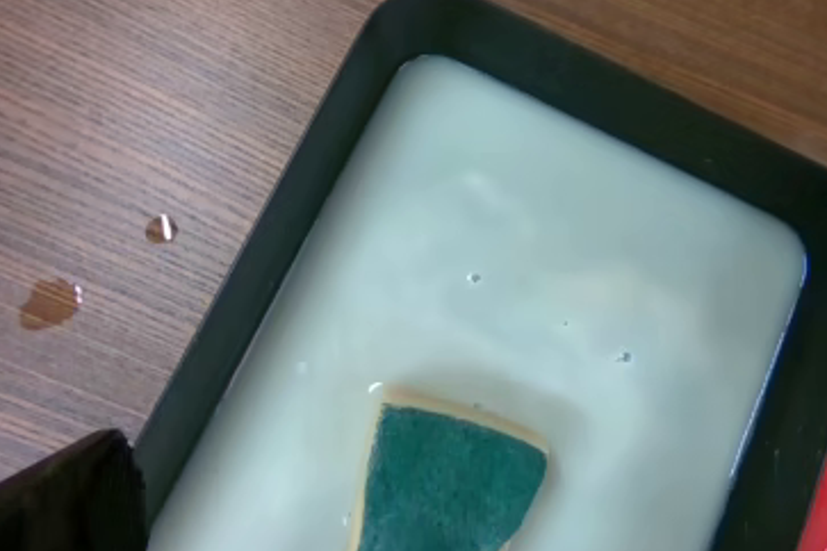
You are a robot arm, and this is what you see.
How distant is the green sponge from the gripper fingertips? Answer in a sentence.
The green sponge is 16.1 centimetres away.
